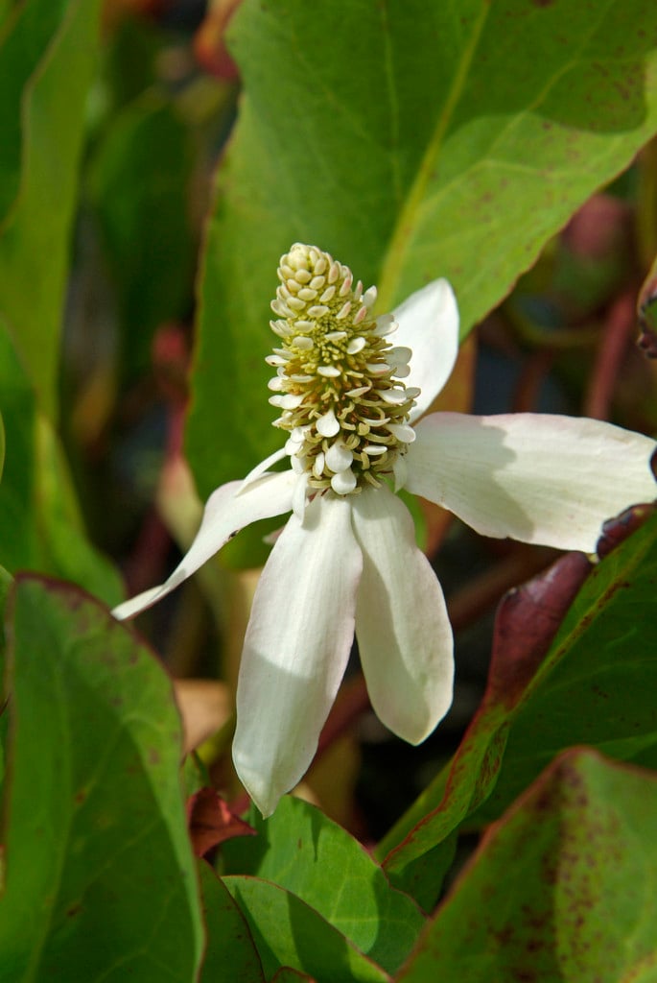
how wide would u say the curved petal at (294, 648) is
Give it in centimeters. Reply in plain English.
I'd say 1 cm.
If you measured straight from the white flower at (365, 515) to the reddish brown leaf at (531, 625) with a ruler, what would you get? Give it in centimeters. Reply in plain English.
Just about 2 cm.
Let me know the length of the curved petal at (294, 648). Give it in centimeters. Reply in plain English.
close to 3 cm
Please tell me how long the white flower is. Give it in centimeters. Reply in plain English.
I'd put the white flower at 5 cm.
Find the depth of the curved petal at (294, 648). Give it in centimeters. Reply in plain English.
15 cm from the camera.
